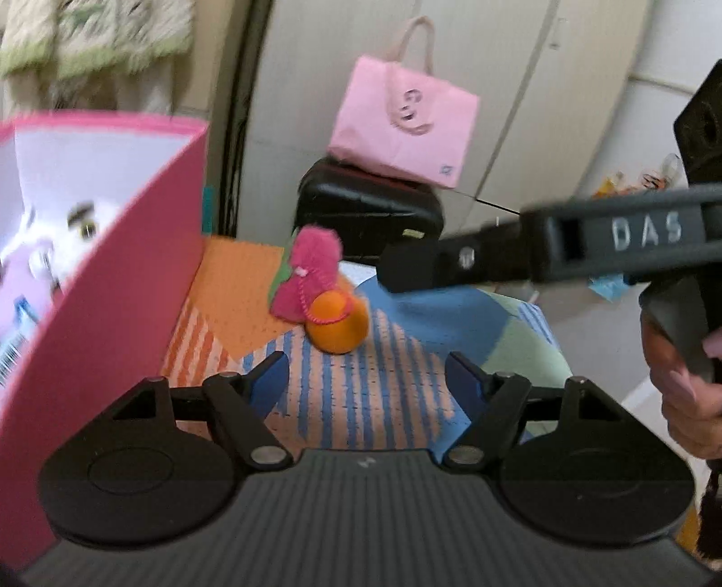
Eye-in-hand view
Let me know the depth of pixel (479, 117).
Measured from the camera, pixel (479, 117) is 32.1 inches away.
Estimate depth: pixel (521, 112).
From the lens, pixel (521, 112) is about 31.5 inches away.
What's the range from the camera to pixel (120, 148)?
In this image, the depth of pixel (120, 148) is roughly 6.9 inches.
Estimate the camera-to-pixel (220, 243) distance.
Relative to the camera, pixel (220, 243) sits at a depth of 10.6 inches.
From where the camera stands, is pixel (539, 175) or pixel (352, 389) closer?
Of the two, pixel (539, 175) and pixel (352, 389), the one nearest the camera is pixel (352, 389).
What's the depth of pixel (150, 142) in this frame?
Pixel (150, 142) appears at a camera distance of 7.0 inches.
